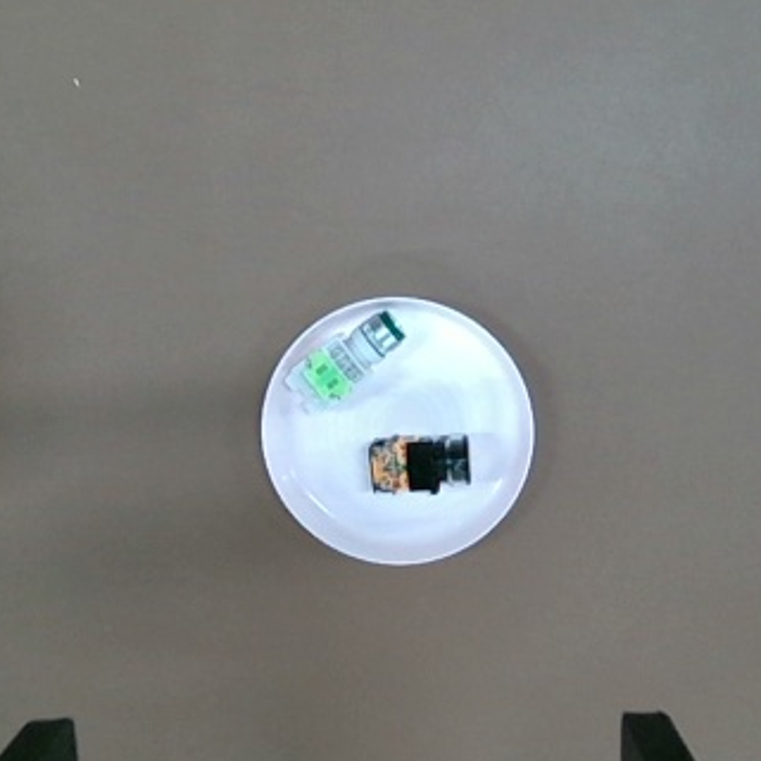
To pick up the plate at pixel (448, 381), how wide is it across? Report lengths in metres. About 0.185 metres.
